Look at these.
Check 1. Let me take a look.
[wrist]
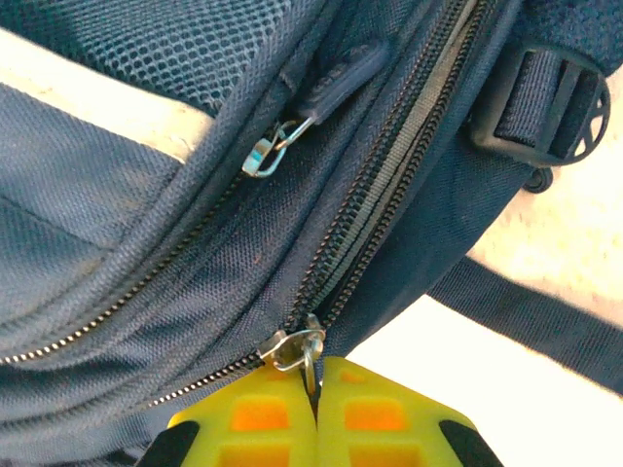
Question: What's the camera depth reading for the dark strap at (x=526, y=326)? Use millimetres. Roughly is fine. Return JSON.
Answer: {"answer_mm": 159}

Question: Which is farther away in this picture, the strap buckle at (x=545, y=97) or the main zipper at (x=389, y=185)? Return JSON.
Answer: {"answer": "strap buckle"}

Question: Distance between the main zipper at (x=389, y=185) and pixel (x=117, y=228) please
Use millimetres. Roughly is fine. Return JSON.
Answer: {"answer_mm": 58}

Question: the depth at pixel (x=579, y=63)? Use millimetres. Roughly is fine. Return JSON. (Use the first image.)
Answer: {"answer_mm": 111}

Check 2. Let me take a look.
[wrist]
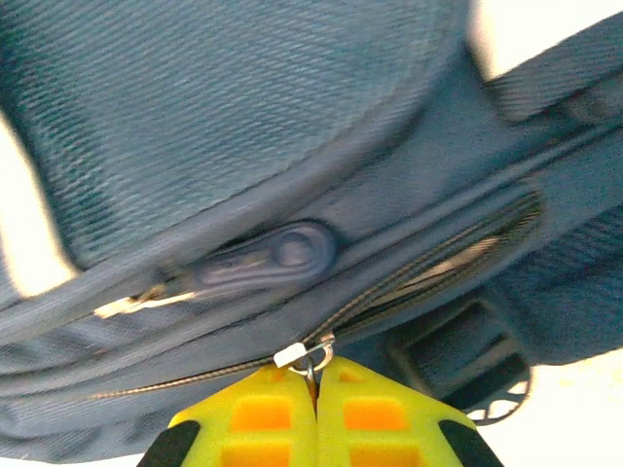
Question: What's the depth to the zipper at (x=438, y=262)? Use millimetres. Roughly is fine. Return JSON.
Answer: {"answer_mm": 87}

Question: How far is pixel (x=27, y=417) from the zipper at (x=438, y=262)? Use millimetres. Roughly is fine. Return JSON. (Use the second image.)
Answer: {"answer_mm": 110}

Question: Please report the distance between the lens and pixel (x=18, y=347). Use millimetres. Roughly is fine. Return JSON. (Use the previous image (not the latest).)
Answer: {"answer_mm": 78}

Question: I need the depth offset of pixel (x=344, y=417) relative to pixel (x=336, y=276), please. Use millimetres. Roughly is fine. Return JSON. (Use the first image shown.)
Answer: {"answer_mm": -27}

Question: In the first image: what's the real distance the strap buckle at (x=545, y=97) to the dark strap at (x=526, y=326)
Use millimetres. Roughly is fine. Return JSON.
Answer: {"answer_mm": 94}

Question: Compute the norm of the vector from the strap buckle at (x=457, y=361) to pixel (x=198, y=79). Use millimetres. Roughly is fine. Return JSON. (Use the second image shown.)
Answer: {"answer_mm": 97}

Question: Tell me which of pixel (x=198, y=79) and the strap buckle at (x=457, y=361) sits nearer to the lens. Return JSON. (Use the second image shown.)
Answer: {"answer": "pixel (x=198, y=79)"}

